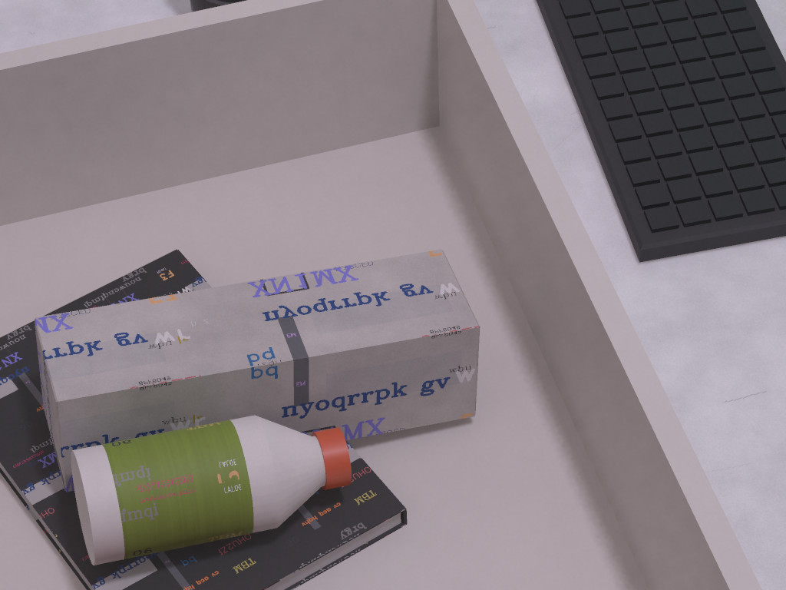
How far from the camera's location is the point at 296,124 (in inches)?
55.21

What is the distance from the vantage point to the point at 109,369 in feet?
3.95

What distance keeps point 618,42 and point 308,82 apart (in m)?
0.21

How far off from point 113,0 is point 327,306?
0.38 meters

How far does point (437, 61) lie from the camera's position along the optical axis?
139.9 centimetres

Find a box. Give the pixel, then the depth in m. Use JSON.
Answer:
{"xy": [266, 356], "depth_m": 1.213}

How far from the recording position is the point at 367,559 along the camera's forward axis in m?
1.22

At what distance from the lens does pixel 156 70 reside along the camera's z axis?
134.2cm

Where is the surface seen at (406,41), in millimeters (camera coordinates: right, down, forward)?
(8, -147, 1380)

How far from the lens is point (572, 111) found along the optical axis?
1.45 m

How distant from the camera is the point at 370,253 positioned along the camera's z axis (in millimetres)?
1368

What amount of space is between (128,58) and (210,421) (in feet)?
0.76

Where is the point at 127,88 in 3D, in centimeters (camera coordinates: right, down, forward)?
(-15.0, -11.6, 134.5)

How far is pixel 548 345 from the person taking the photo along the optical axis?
4.240 ft

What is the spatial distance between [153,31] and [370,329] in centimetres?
22.6

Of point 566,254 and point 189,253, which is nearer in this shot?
point 566,254

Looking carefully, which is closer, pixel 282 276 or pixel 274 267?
pixel 282 276

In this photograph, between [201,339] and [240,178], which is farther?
[240,178]
